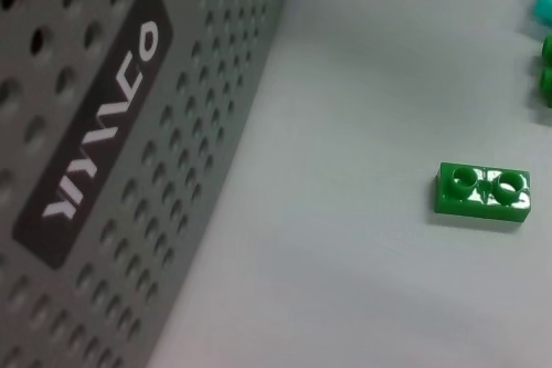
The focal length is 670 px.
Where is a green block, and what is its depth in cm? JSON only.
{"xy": [469, 189], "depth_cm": 22.8}
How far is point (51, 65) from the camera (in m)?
0.11
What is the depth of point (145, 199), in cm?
15.9
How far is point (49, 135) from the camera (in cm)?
11.3
